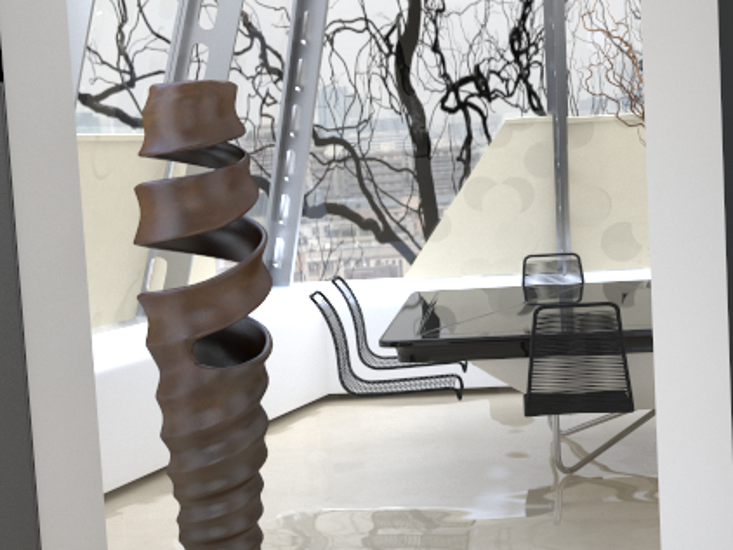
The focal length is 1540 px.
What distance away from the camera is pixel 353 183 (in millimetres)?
10146

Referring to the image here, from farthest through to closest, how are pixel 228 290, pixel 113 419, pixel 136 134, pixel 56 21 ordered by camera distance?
1. pixel 136 134
2. pixel 113 419
3. pixel 228 290
4. pixel 56 21

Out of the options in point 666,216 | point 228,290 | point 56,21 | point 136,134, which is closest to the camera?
point 666,216

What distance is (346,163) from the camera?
1010 cm

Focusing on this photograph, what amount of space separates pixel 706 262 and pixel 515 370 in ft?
12.3

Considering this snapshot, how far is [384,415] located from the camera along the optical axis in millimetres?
9227

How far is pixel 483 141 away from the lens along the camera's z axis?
393 inches

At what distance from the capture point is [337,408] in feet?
31.5

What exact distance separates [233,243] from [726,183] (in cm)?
423

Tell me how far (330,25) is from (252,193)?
444 cm

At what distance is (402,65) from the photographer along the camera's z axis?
9845mm

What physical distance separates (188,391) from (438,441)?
9.93 feet

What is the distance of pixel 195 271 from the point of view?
9116 millimetres

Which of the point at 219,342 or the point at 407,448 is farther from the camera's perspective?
the point at 407,448

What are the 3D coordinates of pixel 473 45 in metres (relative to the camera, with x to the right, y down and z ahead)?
(0.67, -1.45, 9.77)

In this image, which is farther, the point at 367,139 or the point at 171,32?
the point at 367,139

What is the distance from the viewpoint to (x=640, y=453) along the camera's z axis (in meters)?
7.61

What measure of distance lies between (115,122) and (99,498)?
3.16 meters

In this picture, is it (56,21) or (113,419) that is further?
(113,419)

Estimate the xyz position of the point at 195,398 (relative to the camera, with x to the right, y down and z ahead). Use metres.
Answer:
(-0.61, 0.44, 5.45)

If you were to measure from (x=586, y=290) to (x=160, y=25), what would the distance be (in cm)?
266

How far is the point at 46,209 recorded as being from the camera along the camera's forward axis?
487 centimetres

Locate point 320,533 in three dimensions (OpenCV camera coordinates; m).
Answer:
(-0.19, 1.07, 6.31)
